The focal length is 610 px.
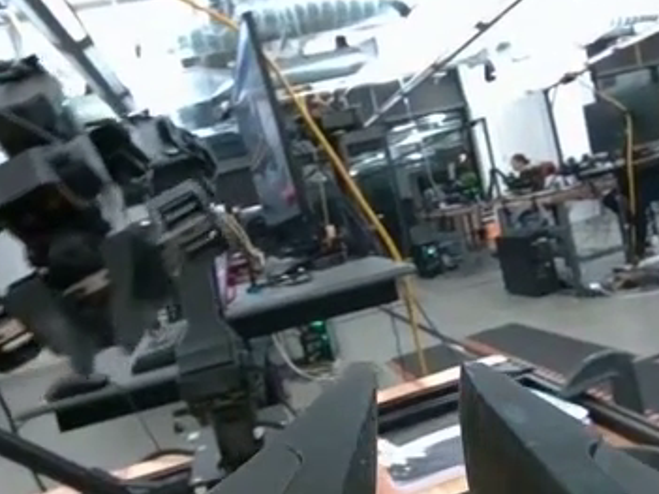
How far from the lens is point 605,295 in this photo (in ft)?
14.380

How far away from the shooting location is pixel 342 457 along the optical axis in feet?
0.225

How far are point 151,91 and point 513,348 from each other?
3.427 metres

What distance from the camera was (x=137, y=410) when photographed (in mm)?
1085

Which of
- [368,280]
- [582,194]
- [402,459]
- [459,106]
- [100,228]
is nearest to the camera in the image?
[100,228]

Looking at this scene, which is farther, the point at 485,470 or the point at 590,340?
the point at 590,340

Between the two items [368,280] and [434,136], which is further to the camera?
[434,136]

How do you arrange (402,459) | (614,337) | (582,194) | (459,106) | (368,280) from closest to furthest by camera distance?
(402,459) → (368,280) → (614,337) → (582,194) → (459,106)

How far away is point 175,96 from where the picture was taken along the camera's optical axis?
502.3cm

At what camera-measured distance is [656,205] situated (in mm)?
4499

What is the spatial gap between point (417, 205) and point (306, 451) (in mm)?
5476

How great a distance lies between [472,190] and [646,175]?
149.7cm

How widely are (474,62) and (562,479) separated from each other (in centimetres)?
558.0

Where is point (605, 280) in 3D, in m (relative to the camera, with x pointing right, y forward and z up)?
(2.082, 4.429, -0.253)

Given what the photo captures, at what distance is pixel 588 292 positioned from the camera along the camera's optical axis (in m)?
4.443

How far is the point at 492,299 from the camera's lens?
16.625ft

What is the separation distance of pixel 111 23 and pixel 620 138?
3.774 m

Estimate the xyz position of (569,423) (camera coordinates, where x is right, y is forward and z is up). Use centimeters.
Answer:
(3.2, 7.7, -2.3)

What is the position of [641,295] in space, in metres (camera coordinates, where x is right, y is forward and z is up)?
(2.214, 4.143, -0.344)

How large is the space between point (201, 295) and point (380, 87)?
490.5cm

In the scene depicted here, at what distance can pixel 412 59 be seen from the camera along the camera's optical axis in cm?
512.6

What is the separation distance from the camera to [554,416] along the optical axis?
7.9cm
